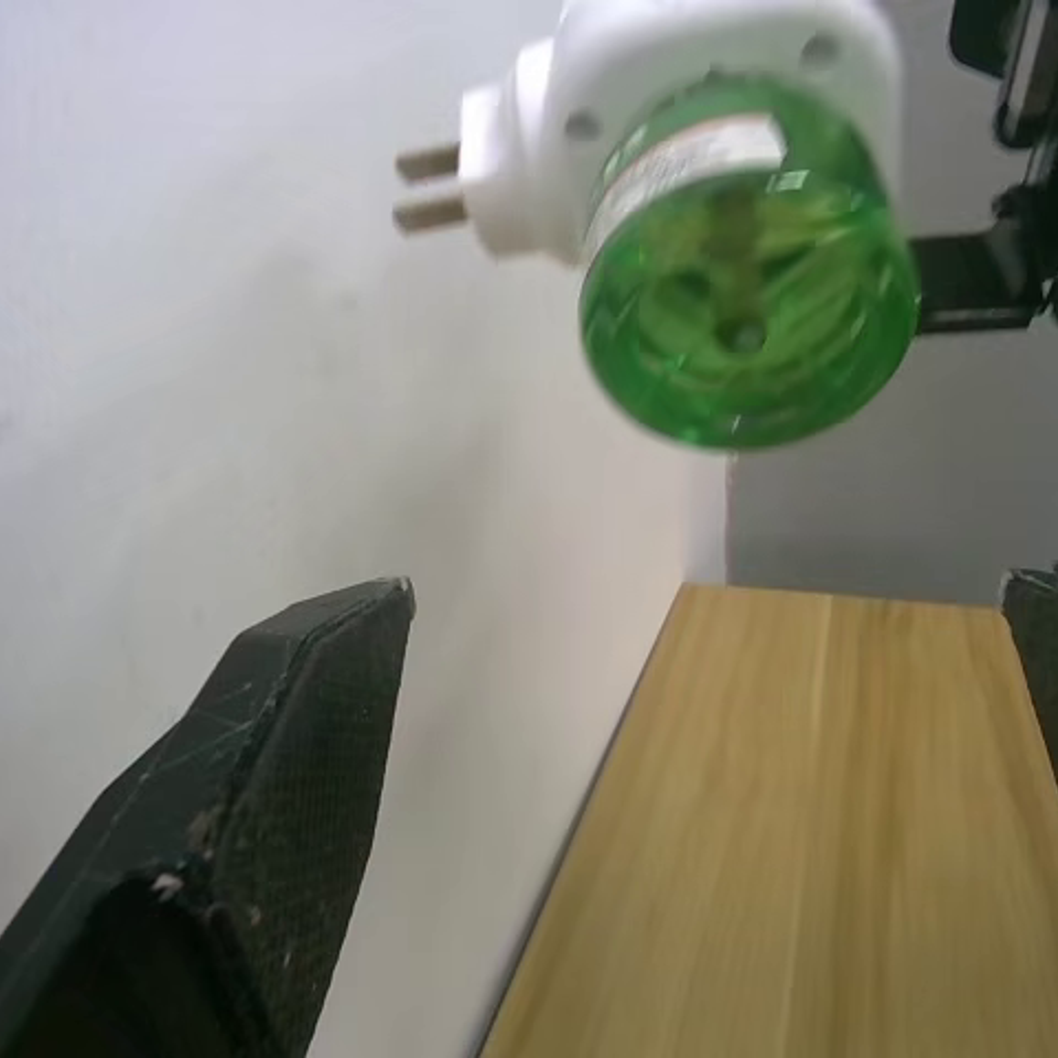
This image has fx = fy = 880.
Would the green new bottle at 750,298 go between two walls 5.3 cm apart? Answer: yes
